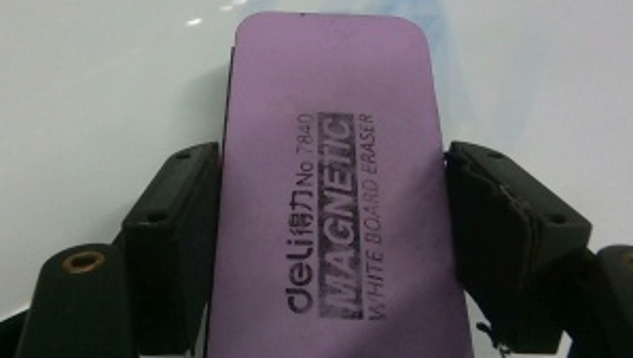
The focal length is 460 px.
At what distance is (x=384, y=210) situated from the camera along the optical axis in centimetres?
8.9

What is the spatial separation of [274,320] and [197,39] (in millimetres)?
106

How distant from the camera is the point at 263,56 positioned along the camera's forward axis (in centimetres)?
10.3

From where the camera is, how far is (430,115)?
0.329ft

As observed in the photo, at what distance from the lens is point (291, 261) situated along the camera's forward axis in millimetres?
84

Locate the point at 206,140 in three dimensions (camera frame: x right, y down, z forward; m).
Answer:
(-0.033, -0.011, 0.136)

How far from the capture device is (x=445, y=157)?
0.314ft

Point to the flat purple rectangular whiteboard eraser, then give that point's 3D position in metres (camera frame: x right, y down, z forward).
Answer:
[333,217], at (0.003, 0.007, 0.088)

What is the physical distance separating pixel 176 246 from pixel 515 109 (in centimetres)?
12.3

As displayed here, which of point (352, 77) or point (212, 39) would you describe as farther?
point (212, 39)

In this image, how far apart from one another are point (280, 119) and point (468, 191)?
40 millimetres

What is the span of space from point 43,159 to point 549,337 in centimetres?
13.1

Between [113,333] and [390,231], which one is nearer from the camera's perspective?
[113,333]

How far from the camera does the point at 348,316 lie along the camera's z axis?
80 mm

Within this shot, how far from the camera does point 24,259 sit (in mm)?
117

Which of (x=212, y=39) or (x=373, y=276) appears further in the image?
(x=212, y=39)

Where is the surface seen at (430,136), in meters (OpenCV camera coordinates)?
(0.024, -0.009, 0.098)

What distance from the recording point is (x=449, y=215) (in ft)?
0.30
